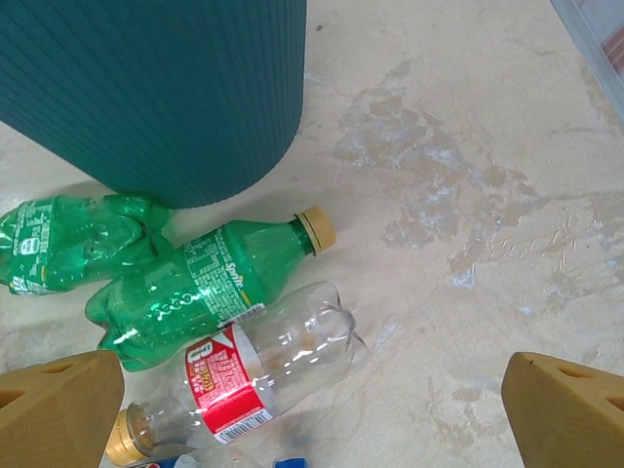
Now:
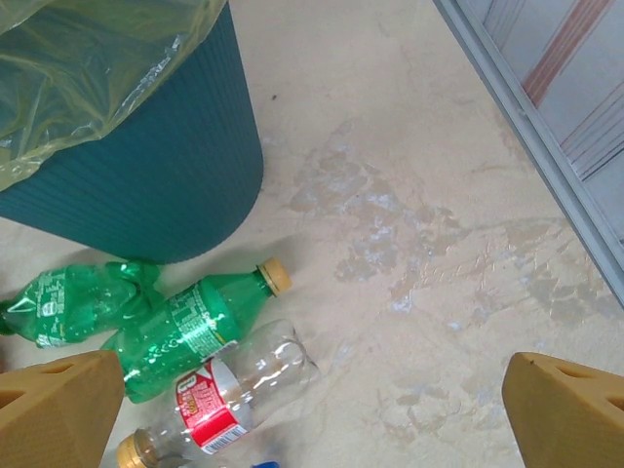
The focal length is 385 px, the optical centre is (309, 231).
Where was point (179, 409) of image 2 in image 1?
[189, 382]
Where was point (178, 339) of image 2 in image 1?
[193, 295]
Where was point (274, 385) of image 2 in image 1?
[314, 362]
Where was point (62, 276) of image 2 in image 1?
[49, 208]
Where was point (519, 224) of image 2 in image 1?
[607, 198]
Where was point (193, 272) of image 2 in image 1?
[210, 221]
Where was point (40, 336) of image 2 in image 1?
[15, 279]
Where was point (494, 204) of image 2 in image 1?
[578, 171]
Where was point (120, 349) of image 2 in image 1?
[116, 302]
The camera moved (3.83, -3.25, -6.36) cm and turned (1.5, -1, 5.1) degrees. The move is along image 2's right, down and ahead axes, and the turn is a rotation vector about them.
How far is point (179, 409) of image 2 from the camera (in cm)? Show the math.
Match in image 1: (189, 382)
Lens distortion: small
Corrected for the turn = (189, 382) rotated by (-1.5, 1, -5.1) degrees = (209, 403)
Parallax in x = 209 - 179 = 30 px
Pixels from centre = 209 - 309 = -100 px
Depth = (focal length × move right - pixels from centre × move ahead) / parallax = (385 × 3.83 - (-100) × (-6.36)) / 30 = (1474.55 - 636) / 30 = 838.55 / 30 = 28.0 cm
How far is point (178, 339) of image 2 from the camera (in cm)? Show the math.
Match in image 1: (193, 295)
Lens distortion: small
Corrected for the turn = (193, 295) rotated by (-1.5, 1, -5.1) degrees = (206, 315)
Parallax in x = 206 - 178 = 28 px
Pixels from centre = 206 - 309 = -103 px
Depth = (focal length × move right - pixels from centre × move ahead) / parallax = (385 × 3.83 - (-103) × (-6.36)) / 28 = (1474.55 - 655.08) / 28 = 819.47 / 28 = 29.3 cm
